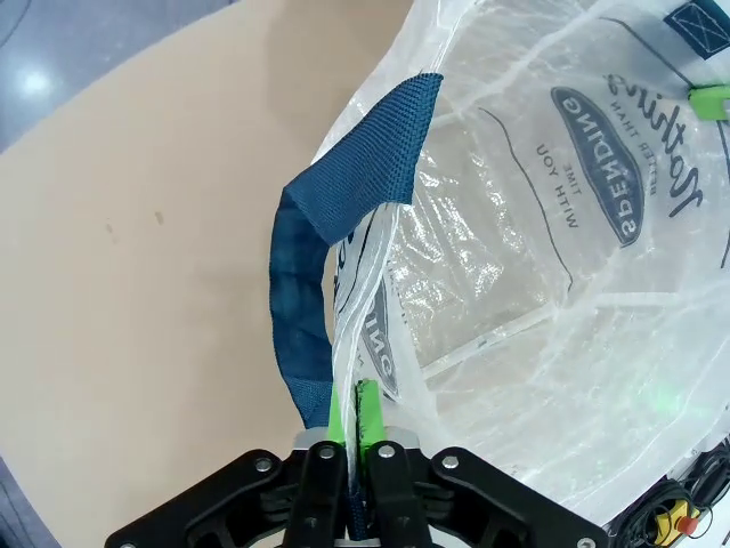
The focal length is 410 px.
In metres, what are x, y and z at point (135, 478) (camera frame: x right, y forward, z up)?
(-0.251, 0.366, -0.218)

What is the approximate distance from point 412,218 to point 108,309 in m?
0.316

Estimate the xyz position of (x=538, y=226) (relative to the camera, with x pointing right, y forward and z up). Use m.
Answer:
(0.166, 0.368, 0.050)

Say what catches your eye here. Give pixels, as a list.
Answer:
- navy handle [305, 298]

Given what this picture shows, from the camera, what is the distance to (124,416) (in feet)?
1.195

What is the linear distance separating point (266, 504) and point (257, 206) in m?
0.323

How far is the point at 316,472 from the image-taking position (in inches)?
3.49

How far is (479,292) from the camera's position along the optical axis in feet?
1.282

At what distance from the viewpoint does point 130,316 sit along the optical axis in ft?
1.196

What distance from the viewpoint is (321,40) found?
38.0cm

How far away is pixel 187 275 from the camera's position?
1.216ft

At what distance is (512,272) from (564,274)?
0.169 ft

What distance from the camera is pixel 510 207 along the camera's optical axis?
37.6 cm

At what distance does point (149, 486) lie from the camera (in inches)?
14.48

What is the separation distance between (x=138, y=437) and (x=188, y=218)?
0.769 feet
